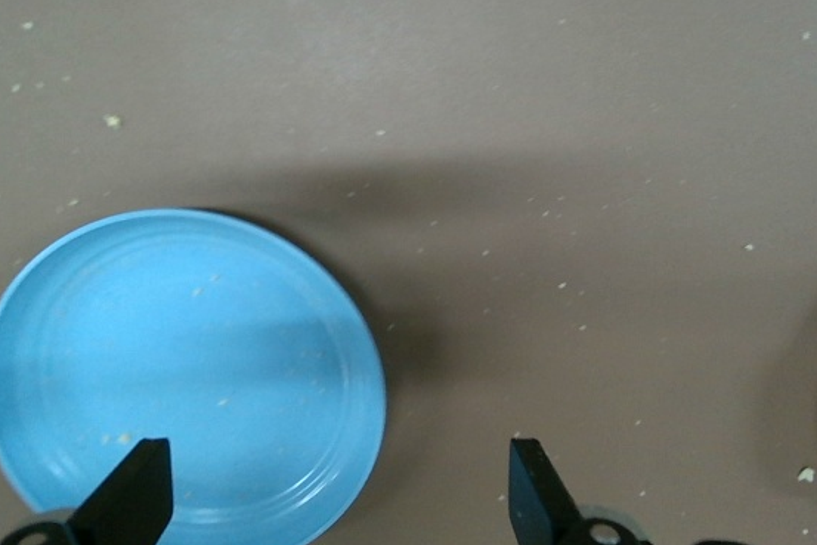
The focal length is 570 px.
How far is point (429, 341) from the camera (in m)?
0.311
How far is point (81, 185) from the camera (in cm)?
28.5
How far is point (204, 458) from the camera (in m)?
0.311
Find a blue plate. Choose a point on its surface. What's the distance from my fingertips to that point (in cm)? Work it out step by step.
Where the fingertips would meet: at (343, 450), depth ≈ 16.4 cm
Blue plate: at (182, 375), depth ≈ 30.1 cm
Ahead = object depth - fingertip depth = 30.1 - 16.4 = 13.7 cm
Right of the fingertips ≈ -9.3 cm
Down from the fingertips ≈ 1.3 cm
Straight-line distance = √(ahead² + right² + down²) = √(13.7² + (-9.3)² + 1.3²) = 16.6 cm
